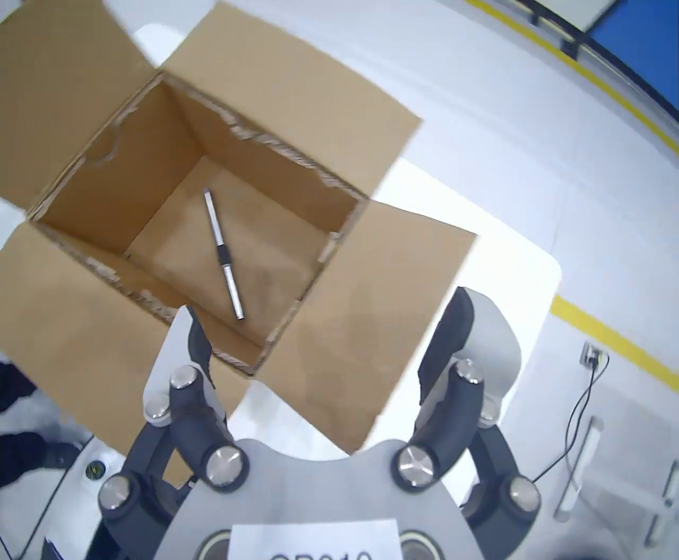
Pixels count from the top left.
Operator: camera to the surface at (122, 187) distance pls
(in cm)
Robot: 33.8 centimeters
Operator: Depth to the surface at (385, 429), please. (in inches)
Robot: 16.1 inches
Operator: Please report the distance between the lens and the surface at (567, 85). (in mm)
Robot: 1411 millimeters
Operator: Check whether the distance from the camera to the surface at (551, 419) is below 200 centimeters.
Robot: yes
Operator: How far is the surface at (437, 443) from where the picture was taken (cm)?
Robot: 6.4 centimeters
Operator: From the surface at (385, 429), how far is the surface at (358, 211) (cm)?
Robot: 34.6 centimeters
